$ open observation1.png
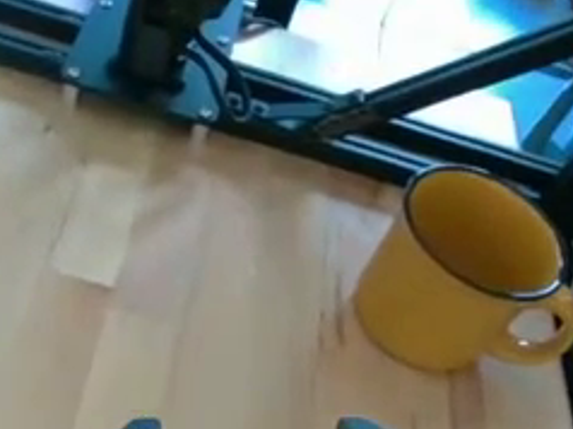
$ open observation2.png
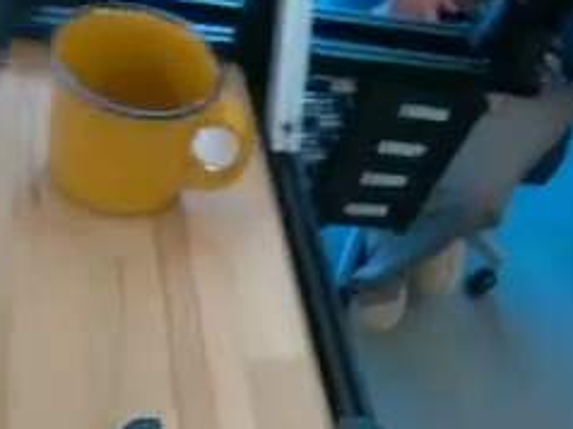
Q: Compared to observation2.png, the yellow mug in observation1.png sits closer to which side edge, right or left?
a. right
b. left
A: a. right
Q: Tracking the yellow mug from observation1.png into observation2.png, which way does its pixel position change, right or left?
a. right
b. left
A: b. left
